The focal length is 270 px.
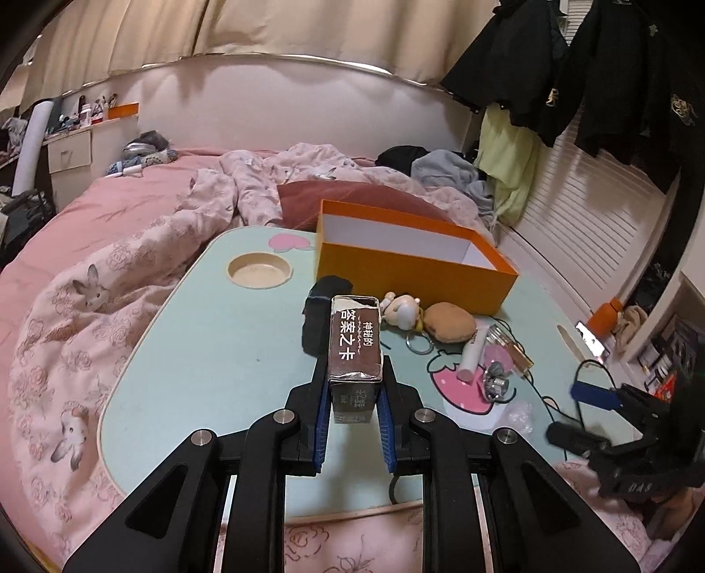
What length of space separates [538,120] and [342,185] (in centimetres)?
73.3

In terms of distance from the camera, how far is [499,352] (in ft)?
0.807

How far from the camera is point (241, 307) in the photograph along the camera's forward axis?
243 mm

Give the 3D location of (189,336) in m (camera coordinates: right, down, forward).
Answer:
(-0.136, 0.035, 0.200)

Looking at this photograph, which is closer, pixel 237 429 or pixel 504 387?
pixel 237 429

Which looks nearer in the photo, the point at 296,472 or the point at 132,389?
the point at 296,472

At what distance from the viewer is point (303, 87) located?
1.016 m

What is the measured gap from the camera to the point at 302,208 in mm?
479

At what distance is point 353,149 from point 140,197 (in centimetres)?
103.0

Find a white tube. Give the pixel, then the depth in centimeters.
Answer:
(472, 355), 23.1 centimeters

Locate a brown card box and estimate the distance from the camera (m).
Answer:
(355, 348), 0.097 m

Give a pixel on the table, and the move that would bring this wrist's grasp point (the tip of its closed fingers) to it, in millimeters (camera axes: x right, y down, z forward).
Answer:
(212,353), offset (-111, 11, 64)

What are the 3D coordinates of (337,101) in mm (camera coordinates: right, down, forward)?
(-65, -955, 1090)

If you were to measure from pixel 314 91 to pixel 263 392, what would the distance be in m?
1.371

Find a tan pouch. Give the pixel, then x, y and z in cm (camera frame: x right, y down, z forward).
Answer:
(450, 323), at (9.4, 2.7, 24.5)

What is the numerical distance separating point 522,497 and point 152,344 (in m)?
0.250

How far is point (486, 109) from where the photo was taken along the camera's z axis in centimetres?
86.1

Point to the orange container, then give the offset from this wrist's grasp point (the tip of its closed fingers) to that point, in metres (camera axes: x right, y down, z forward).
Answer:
[414, 268], offset (0.063, -0.061, 0.130)

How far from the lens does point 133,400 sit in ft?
0.453

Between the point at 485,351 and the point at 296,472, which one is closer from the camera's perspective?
the point at 296,472

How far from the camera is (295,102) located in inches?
41.92

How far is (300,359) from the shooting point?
0.695 feet
